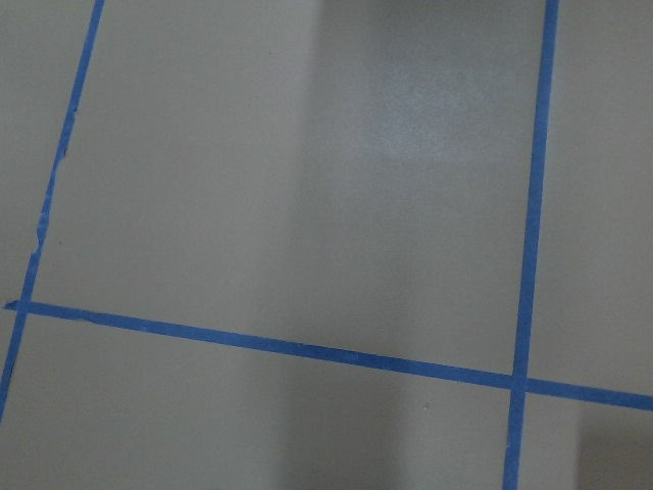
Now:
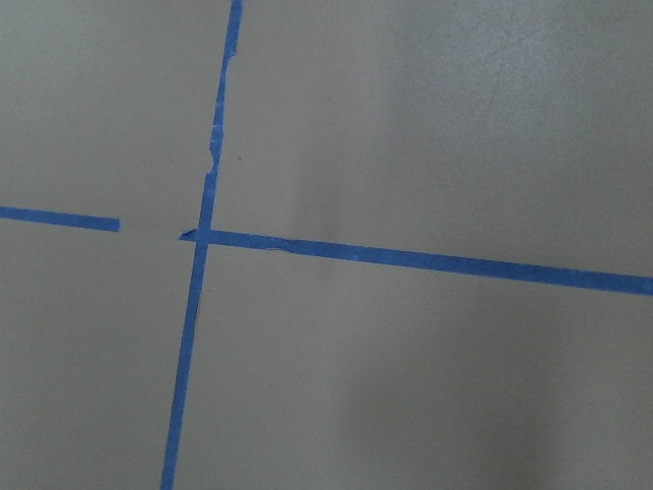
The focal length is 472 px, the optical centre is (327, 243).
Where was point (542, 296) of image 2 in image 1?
[277, 363]
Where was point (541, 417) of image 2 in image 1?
[270, 458]
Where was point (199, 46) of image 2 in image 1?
[36, 147]
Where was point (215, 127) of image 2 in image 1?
[43, 215]
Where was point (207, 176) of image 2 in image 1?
[32, 255]
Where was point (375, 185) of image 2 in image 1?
[164, 271]
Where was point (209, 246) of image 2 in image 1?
[28, 315]
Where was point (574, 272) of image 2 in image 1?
[300, 345]
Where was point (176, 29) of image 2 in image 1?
[18, 131]
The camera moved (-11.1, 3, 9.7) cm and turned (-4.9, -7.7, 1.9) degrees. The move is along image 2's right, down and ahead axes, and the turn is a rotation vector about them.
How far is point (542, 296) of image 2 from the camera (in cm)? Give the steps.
Match in image 1: (277, 363)
Lens distortion: small
With the camera's turn undone = (277, 363) rotated by (4.9, 7.7, -1.9) degrees = (344, 321)
Shift in x = 344 − 542 = -198 px
Pixels from centre = 344 − 327 = 17 px
Depth = (focal length × move right − pixels from centre × move ahead) / shift = (472 × (-11.1) − 17 × 9.7) / (-198) = (-5239.2 − 164.9) / (-198) = -5404.1 / (-198) = 27.3 cm
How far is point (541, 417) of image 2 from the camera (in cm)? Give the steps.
Match in image 1: (270, 458)
Lens distortion: small
With the camera's turn undone = (270, 458) rotated by (4.9, 7.7, -1.9) degrees = (341, 410)
Shift in x = 341 − 541 = -200 px
Pixels from centre = 341 − 327 = 14 px
Depth = (focal length × move right − pixels from centre × move ahead) / shift = (472 × (-11.1) − 14 × 9.7) / (-200) = (-5239.2 − 135.8) / (-200) = -5375 / (-200) = 26.9 cm
